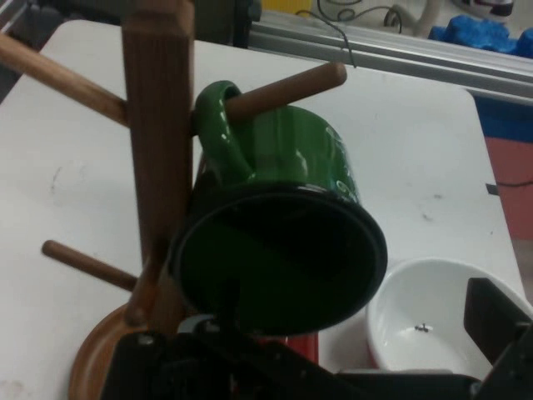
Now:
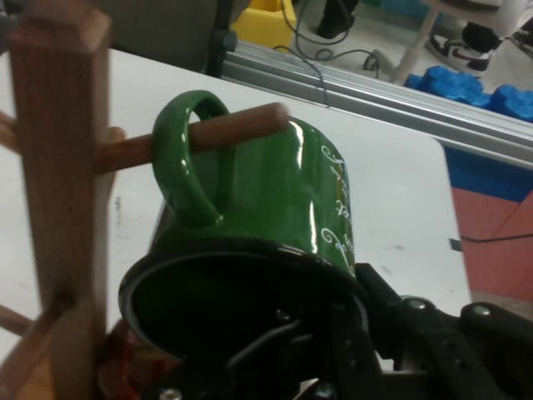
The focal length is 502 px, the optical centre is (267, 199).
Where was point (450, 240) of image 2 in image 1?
[487, 185]
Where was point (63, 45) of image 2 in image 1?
[166, 30]
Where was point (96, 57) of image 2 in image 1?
[190, 38]
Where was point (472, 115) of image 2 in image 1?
[500, 62]
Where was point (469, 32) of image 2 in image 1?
out of view
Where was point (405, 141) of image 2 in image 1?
[435, 93]
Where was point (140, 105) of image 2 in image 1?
hidden
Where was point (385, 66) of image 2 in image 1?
[406, 20]
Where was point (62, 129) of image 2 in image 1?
[164, 101]
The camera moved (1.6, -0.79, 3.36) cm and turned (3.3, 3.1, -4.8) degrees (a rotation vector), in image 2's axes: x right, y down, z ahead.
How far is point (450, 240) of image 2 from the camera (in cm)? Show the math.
Match in image 1: (487, 185)
Lens distortion: small
Without the rotation = (487, 185) rotated by (-3.3, -3.1, 4.8) degrees = (455, 231)
Shift in y = 231 - 240 = -9 px, too small to triangulate
Estimated depth ~ 59.9 cm
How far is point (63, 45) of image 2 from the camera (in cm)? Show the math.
Match in image 1: (166, 30)
Lens distortion: small
Without the rotation = (166, 30) rotated by (-3.3, -3.1, 4.8) degrees = (153, 51)
Shift in x = 153 - 63 = 90 px
Pixels from centre = 153 - 267 = -114 px
Depth = (focal length * move right - pixels from centre * move ahead) / shift = (502 * 1.6 - (-114) * 3.36) / 90 = (803.2 - (-383.04)) / 90 = 1186.24 / 90 = 13.2 cm
